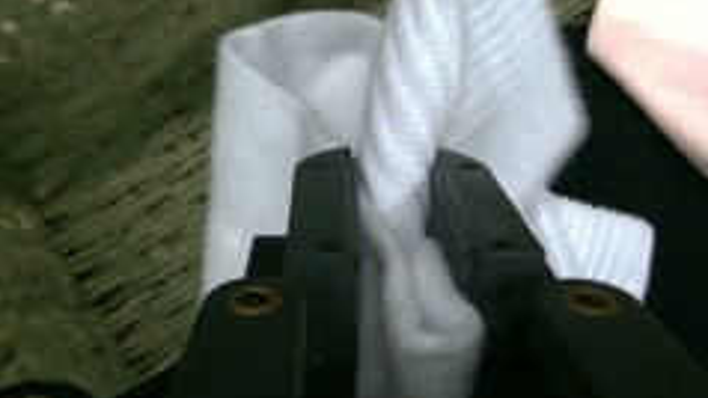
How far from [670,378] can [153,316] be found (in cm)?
16.7

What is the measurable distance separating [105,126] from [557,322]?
0.170m

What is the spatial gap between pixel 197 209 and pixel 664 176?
0.457ft

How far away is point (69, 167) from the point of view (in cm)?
20.3

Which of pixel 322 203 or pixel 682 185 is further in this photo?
pixel 682 185

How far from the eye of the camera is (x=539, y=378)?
0.078 m

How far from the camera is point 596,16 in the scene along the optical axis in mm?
191

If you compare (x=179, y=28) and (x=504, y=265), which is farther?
(x=179, y=28)

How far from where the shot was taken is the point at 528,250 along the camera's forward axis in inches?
3.33

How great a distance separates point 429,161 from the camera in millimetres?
113

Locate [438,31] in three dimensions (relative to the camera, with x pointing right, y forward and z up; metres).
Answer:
(0.015, 0.114, 0.029)

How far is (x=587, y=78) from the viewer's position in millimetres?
190

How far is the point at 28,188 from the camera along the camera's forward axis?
0.201 m

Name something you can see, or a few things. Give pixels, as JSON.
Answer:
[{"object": "white sock", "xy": [456, 43]}]

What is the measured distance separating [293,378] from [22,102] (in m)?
0.180

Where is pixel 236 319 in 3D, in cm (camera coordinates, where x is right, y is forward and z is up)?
(-1.3, 7.2, -1.3)

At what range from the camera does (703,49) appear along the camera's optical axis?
186 millimetres

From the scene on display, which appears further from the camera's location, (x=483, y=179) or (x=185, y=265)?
(x=185, y=265)
